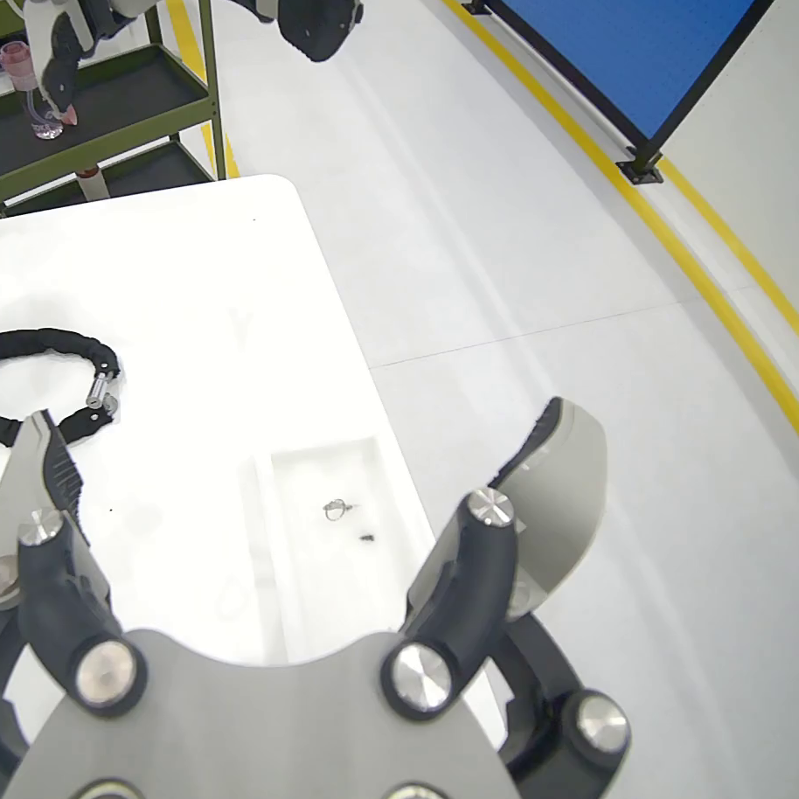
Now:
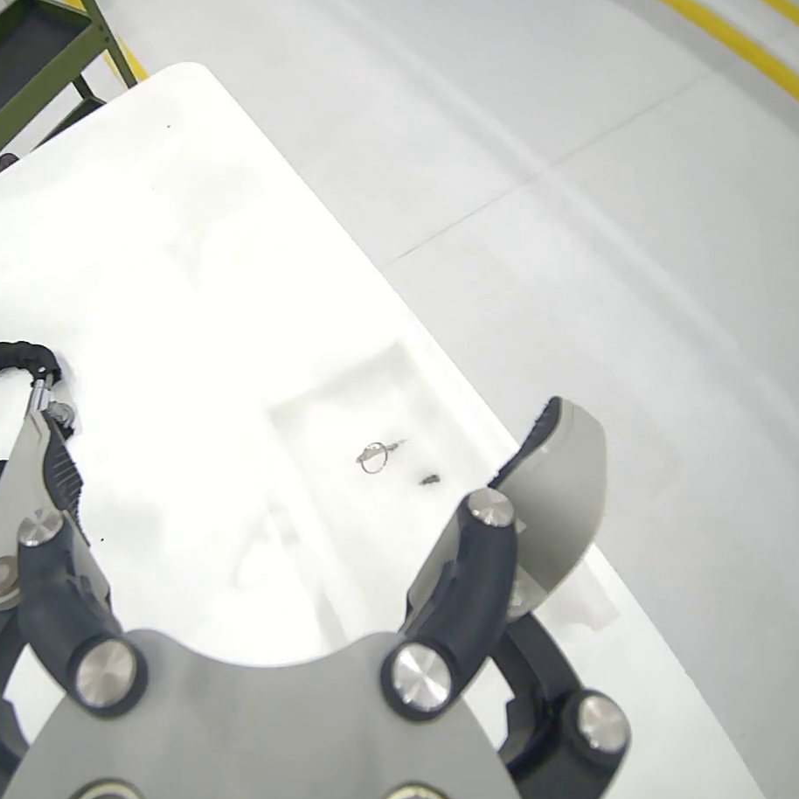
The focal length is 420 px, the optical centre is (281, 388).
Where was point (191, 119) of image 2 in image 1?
[273, 220]
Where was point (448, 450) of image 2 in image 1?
[386, 521]
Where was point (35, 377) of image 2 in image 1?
[98, 369]
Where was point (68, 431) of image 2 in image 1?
[107, 421]
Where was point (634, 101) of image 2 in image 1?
[602, 302]
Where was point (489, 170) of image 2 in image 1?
[475, 317]
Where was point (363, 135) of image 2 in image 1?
[386, 252]
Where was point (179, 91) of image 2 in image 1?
[270, 196]
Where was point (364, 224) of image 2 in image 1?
[365, 324]
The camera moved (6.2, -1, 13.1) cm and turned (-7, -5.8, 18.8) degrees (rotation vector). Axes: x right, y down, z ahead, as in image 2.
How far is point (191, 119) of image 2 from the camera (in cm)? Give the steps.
Match in image 1: (273, 220)
Lens distortion: small
With the camera's turn undone = (273, 220) rotated by (7, 5.8, -18.8) degrees = (250, 164)
Shift in x = 250 − 191 = 59 px
Pixels from centre = 250 − 281 = -31 px
Depth = (focal length × move right − pixels from centre × move ahead) / shift = (420 × 6.2 − (-31) × 13.1) / 59 = (2604 − (-406.1)) / 59 = 3010.1 / 59 = 51.0 cm
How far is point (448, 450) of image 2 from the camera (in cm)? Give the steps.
Match in image 1: (386, 521)
Lens distortion: small
With the camera's turn undone = (386, 521) rotated by (7, 5.8, -18.8) degrees = (458, 423)
Shift in y = 423 − 450 = -27 px
Pixels from centre = 423 − 388 = 35 px
Depth = (focal length × move down − pixels from centre × move ahead) / shift = (420 × (-1) − 35 × 13.1) / (-27) = (-420 − 458.5) / (-27) = -878.5 / (-27) = 32.5 cm
